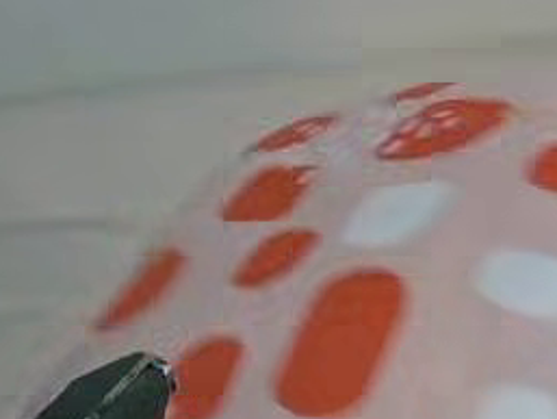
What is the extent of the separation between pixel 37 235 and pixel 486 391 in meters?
0.571

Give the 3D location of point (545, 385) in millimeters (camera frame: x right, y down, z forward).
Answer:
(94, 62, 305)

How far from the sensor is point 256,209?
0.479m

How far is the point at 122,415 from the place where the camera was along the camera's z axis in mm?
96

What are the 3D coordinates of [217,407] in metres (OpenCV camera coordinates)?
(-0.024, 0.078, 0.351)

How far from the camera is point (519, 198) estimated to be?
0.389m

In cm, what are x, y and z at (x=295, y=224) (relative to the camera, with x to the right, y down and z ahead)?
(0.9, 0.8, 44.4)

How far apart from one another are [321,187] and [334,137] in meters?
0.073

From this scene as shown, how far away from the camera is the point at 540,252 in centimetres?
35.5

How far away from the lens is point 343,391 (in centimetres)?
32.7

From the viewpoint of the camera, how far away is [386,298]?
355mm

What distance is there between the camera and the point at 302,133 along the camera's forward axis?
56.6 cm

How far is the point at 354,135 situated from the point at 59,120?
50.6cm

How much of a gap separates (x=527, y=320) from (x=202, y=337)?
144 millimetres

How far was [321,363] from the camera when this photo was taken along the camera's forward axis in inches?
13.43

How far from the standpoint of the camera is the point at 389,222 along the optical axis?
15.91 inches
